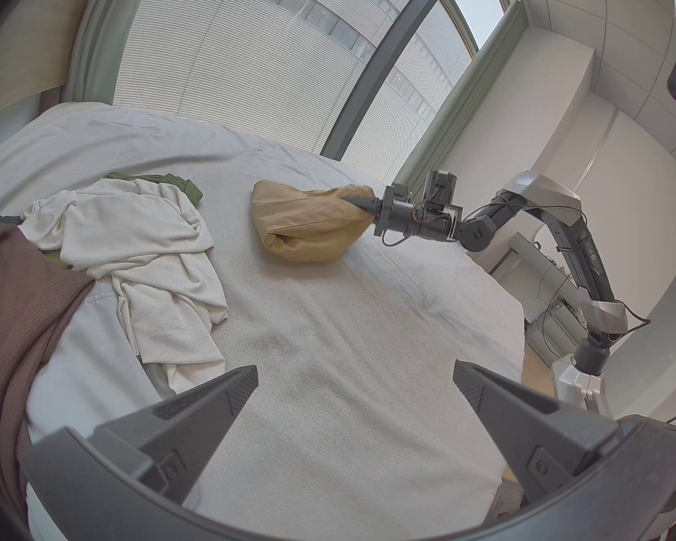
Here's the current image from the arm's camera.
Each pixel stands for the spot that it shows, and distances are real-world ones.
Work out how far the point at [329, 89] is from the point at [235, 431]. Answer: 159.2 cm
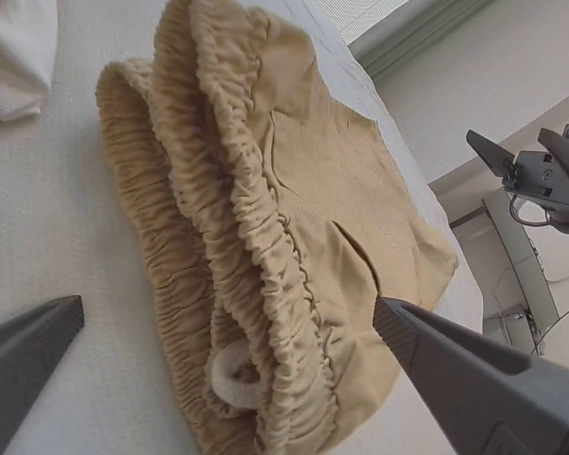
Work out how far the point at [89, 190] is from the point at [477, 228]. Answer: 261.2 cm
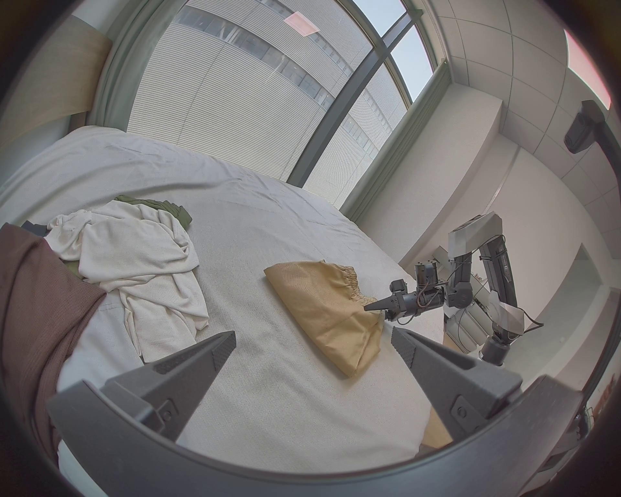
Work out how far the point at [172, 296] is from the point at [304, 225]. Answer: 57.8 cm
